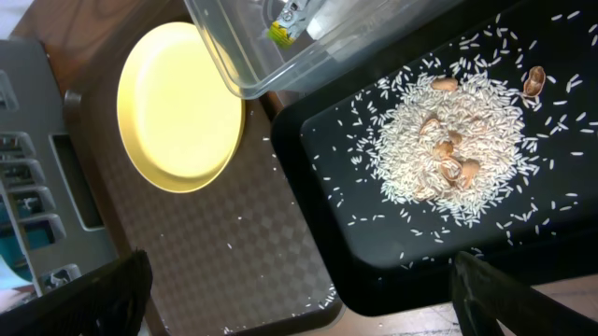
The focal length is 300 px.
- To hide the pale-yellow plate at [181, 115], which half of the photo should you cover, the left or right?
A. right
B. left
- B.
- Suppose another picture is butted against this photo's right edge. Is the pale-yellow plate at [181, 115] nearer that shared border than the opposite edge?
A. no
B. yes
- A.
